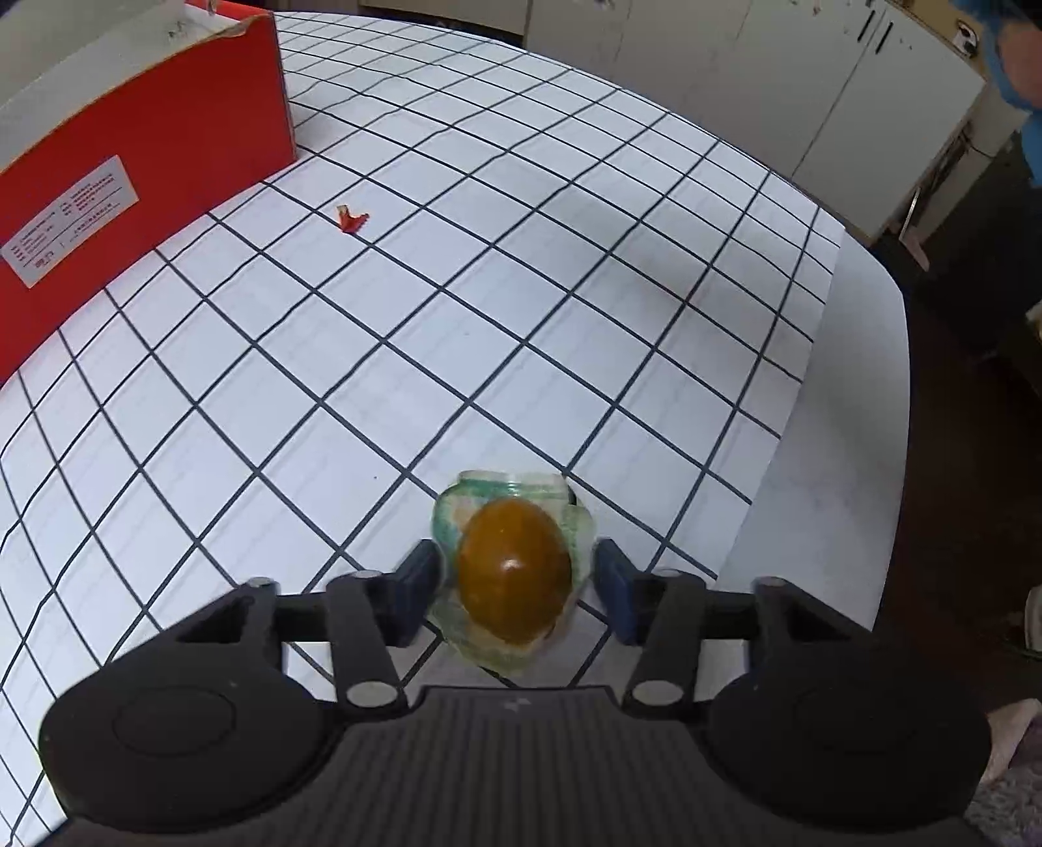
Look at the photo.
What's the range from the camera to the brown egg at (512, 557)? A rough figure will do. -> 0.12 meters
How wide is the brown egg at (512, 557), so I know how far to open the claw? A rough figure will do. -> 0.03 meters
